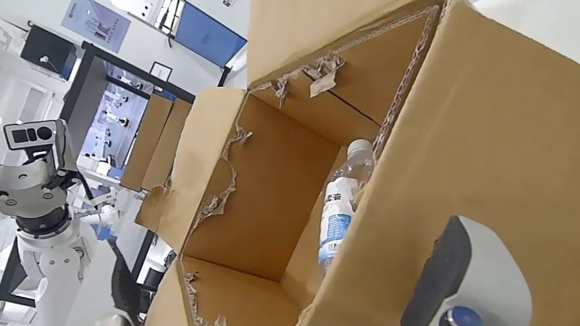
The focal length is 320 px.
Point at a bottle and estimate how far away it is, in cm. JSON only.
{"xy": [343, 185], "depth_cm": 31.5}
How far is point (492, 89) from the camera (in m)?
0.120
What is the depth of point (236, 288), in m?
0.372
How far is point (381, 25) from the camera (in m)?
0.161
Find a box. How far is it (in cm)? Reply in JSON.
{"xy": [155, 144], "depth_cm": 95.1}
